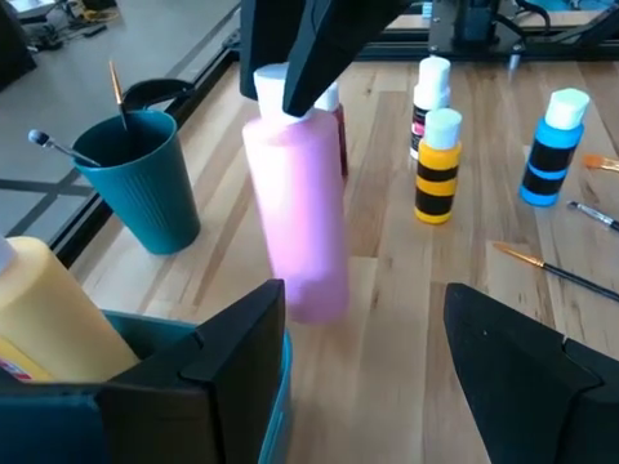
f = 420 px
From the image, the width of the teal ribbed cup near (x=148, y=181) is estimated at 7 cm.
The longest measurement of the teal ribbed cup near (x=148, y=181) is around 12 cm.
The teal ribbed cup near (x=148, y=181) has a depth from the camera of 31 cm.
